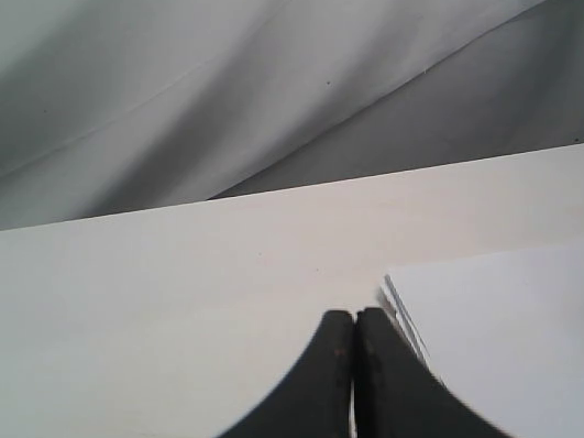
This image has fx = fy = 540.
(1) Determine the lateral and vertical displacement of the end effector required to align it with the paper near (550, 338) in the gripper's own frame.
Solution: right: 5.9 inches and down: 6.1 inches
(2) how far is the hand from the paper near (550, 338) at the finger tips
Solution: 13.2 inches
